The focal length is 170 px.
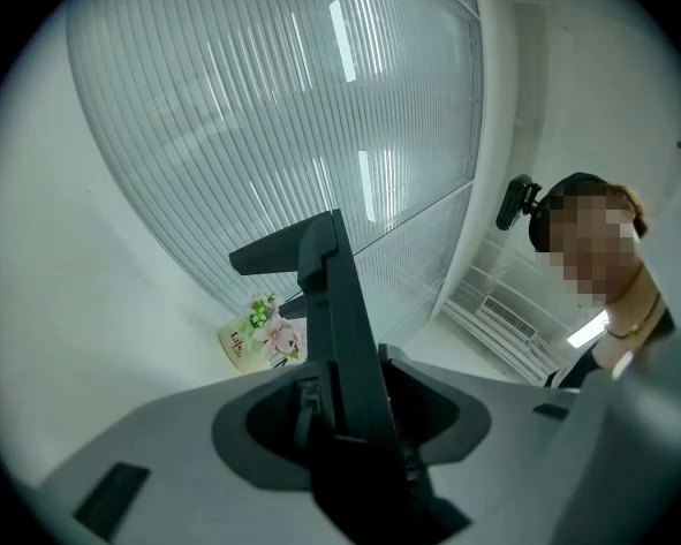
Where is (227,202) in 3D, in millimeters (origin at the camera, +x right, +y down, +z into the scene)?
(-263, -163, 352)

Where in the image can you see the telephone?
(340, 350)

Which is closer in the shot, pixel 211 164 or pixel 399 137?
pixel 211 164

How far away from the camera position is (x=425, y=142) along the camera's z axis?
23.59 inches

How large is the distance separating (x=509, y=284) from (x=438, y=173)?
7.798ft

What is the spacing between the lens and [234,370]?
0.294 m

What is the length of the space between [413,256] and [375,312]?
437mm

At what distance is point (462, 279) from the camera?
255.4 centimetres

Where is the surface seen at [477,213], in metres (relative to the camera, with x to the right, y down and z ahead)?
(1.303, -0.573, 1.347)

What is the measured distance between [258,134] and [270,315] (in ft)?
1.280

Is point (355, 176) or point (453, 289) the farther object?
point (453, 289)

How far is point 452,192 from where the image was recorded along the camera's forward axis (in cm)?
88.6

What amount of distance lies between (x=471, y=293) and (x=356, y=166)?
295.7 centimetres

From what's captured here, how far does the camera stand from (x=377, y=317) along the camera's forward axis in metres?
1.165

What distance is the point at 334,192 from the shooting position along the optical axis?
50.9 centimetres

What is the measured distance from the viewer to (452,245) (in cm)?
142.7

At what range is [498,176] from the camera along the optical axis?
128.1 centimetres

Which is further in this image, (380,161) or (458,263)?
(458,263)
